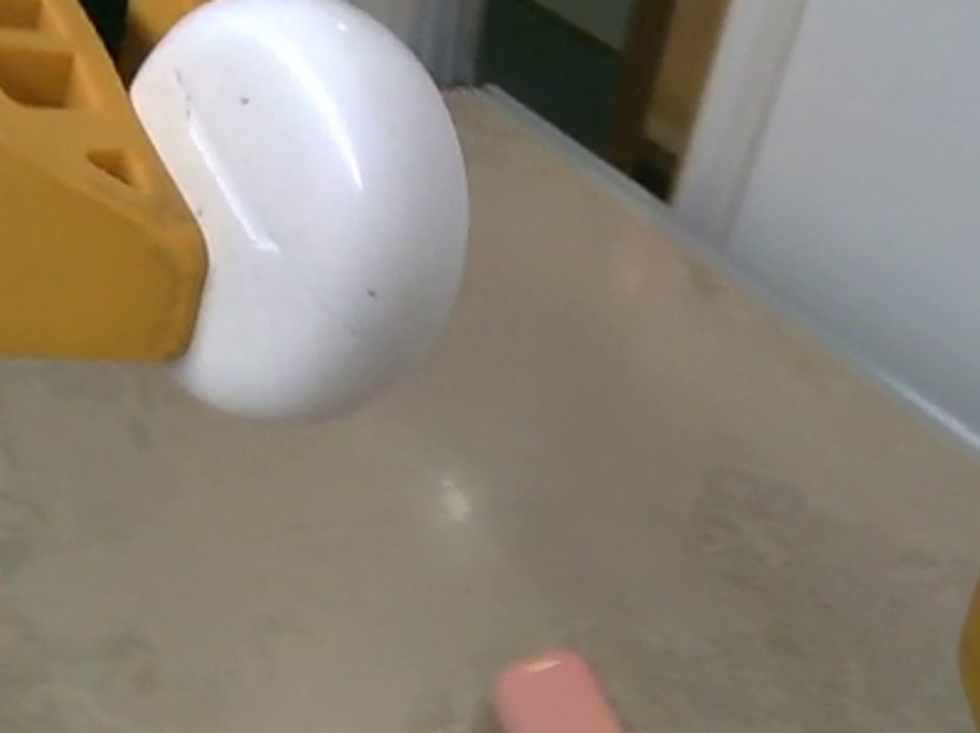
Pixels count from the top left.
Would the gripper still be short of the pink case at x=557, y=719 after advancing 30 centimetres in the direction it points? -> no
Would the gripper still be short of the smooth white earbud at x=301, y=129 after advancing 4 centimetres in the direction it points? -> no
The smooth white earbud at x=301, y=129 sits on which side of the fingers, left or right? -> left
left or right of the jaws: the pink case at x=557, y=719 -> right
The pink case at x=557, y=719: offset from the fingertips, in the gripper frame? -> 3.1 centimetres right / 26.5 centimetres down / 19.6 centimetres forward
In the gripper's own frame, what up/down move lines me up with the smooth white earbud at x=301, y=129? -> 4.2 centimetres up
